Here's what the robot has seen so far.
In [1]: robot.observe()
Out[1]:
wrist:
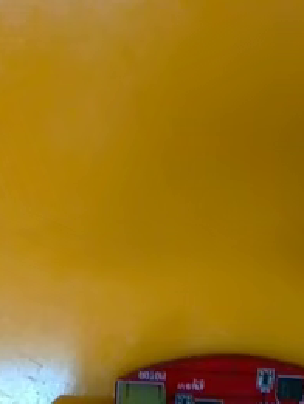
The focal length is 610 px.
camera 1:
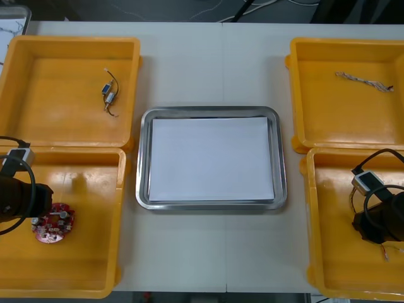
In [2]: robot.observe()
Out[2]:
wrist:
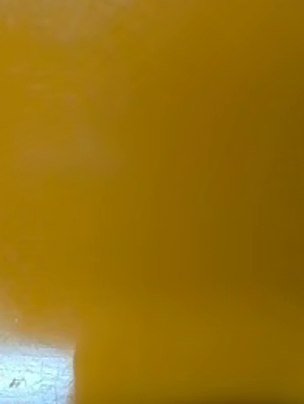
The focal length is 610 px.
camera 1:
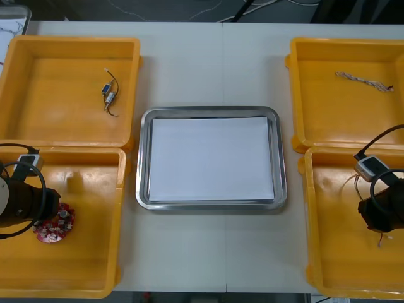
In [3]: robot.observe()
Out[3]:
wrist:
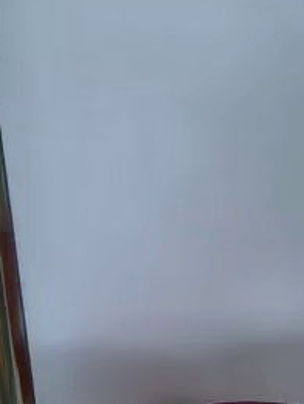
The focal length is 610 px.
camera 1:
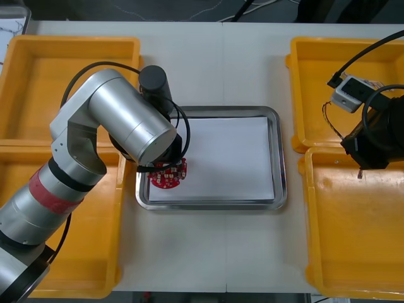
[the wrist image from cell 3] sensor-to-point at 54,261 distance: 142 mm
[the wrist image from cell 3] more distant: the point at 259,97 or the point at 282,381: The point at 282,381
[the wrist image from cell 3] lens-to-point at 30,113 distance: 132 mm
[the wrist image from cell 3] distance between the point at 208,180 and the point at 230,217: 10 mm
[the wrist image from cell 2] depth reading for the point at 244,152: 93 mm
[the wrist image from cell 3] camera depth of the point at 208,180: 137 mm
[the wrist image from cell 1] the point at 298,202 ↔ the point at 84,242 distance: 45 mm
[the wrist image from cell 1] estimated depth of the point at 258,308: 133 mm
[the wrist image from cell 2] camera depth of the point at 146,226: 98 mm
